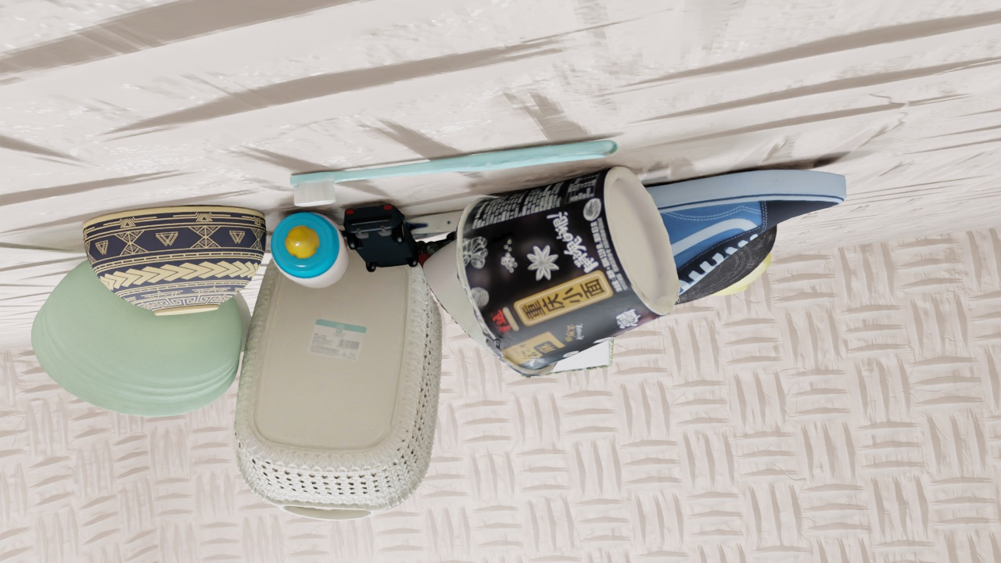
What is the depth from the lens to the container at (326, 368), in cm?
65.0
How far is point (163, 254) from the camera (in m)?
0.454
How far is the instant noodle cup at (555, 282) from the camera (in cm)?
50.2
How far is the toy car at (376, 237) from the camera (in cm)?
55.0
